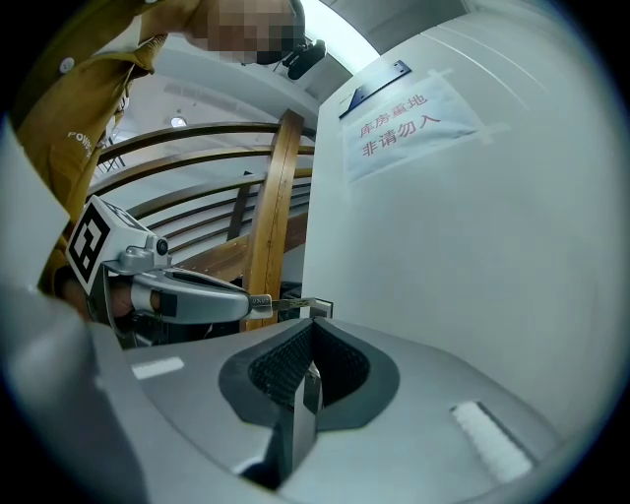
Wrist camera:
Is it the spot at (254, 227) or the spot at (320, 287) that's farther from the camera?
The spot at (254, 227)
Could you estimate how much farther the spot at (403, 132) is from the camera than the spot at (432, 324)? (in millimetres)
84 mm
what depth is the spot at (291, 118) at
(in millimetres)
961 mm
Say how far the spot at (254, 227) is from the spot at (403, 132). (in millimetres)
699 mm
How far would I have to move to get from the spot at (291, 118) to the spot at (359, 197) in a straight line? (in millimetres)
1171 mm
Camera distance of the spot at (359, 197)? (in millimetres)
324 mm
